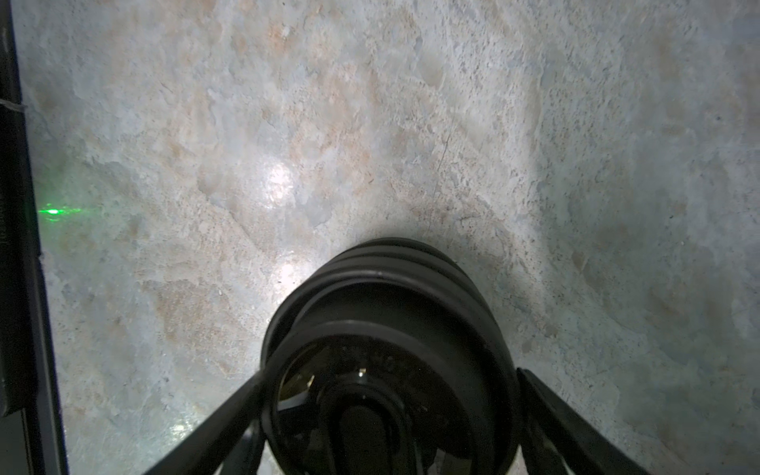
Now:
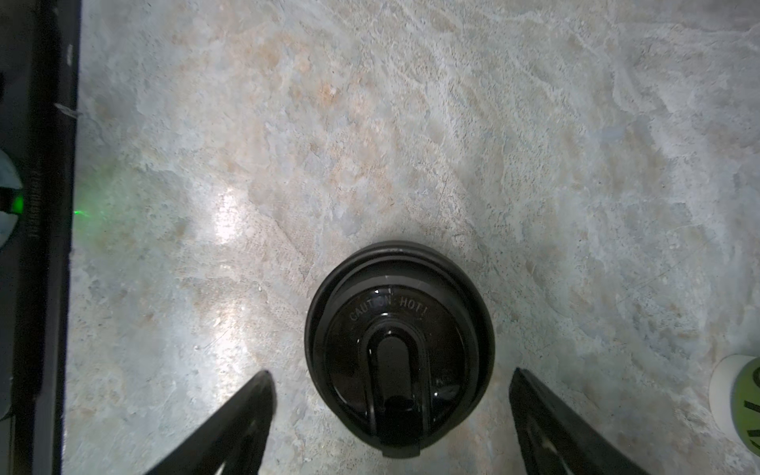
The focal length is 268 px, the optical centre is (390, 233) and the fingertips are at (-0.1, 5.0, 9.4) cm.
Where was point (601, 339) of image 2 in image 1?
[697, 366]
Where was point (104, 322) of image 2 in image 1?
[79, 326]
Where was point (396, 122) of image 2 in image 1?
[373, 63]
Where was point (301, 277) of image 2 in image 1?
[263, 279]
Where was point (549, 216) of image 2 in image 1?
[617, 182]
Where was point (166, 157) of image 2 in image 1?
[110, 146]
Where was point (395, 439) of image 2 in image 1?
out of view
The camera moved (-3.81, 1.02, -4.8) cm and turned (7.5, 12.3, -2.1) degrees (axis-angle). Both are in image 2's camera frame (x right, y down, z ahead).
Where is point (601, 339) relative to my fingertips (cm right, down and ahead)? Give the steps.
In image 1: (697, 366)
Lens distortion: small
With the camera's turn undone = (697, 366) rotated by (-7.5, -12.3, 2.1) degrees = (599, 391)
Shift in y = 391 - 339 = 52 px
Pixels from centre = 391 - 233 = 158 px
Depth = (focal length * move down - pixels from centre * move ahead) / shift = (268 * 1.02 - 158 * (-4.8)) / 52 = (273.36 - (-758.4)) / 52 = 1031.76 / 52 = 19.8 cm
Right of the camera: about 15.5 cm
Down from the camera: about 7.3 cm
From the fingertips = (right, down, depth) - fingertips = (15.5, 7.3, 19.8) - (-0.1, 5.0, 9.4) = (15.6, 2.3, 10.4) cm
Between the fingers? no
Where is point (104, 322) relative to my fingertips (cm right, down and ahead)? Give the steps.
In image 1: (79, 326)
Lens distortion: small
With the camera's turn undone = (79, 326) rotated by (-7.5, -12.3, 2.1) degrees = (-145, 395)
Shift in x = -145 - 104 = -249 px
Pixels from centre = -145 - 390 = -535 px
Depth = (focal length * move right - pixels from centre * move ahead) / shift = (268 * (-3.81) - (-535) * (-4.8)) / (-249) = (-1021.08 - 2568) / (-249) = -3589.08 / (-249) = 14.4 cm
Right of the camera: about -15.5 cm
Down from the camera: about 4.5 cm
From the fingertips = (right, down, depth) - fingertips = (-15.5, 4.5, 14.4) - (-0.1, 5.0, 9.4) = (-15.4, -0.5, 5.0) cm
Between the fingers? no
